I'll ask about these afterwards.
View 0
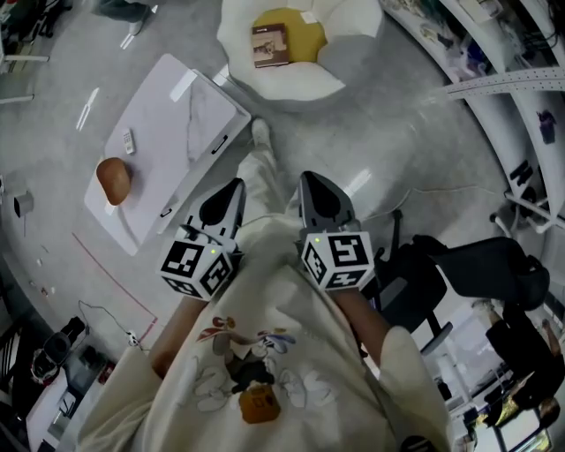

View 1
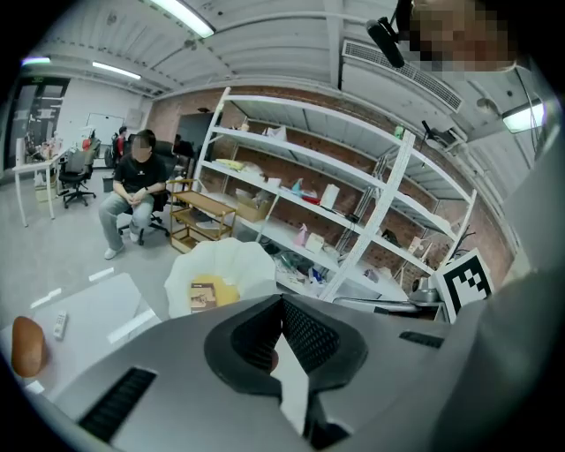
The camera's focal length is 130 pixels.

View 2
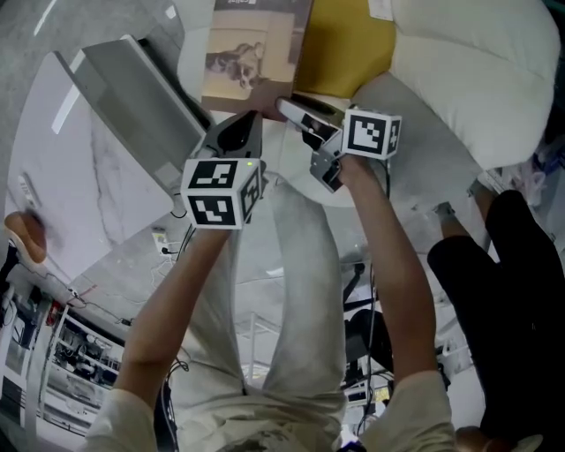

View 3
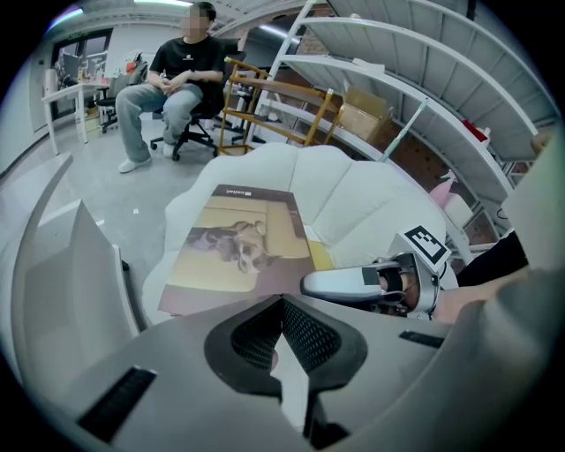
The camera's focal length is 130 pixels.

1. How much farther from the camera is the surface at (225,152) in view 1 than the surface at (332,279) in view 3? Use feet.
6.0
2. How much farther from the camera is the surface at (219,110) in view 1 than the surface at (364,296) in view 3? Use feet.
3.7
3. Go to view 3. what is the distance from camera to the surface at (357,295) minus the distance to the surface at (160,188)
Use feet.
-2.8
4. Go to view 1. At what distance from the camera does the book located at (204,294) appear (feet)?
2.6
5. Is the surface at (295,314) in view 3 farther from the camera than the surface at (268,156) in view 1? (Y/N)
N.
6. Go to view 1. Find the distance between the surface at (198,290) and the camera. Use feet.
2.6
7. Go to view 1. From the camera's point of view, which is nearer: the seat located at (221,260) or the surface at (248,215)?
seat located at (221,260)
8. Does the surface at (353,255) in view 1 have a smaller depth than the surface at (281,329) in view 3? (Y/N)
N.
